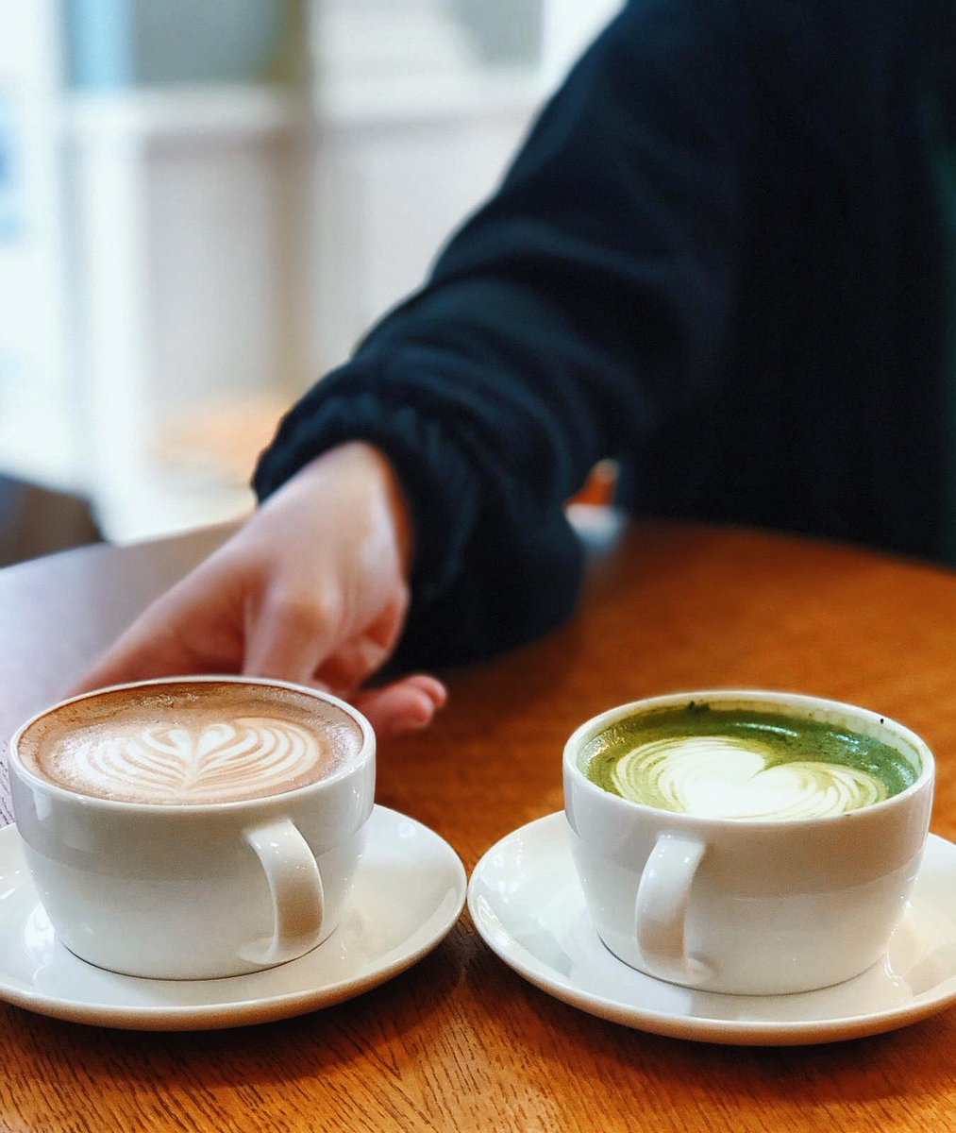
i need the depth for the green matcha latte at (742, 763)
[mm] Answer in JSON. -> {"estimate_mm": 652}
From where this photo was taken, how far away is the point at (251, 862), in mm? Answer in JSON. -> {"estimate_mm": 606}
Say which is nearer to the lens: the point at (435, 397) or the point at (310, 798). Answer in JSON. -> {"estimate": "point at (310, 798)"}
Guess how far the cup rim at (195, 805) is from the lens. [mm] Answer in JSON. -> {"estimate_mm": 601}
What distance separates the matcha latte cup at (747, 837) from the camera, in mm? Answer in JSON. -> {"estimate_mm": 595}
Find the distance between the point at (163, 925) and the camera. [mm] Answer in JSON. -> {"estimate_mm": 612}
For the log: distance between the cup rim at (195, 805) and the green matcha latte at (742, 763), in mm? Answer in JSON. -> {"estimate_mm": 167}
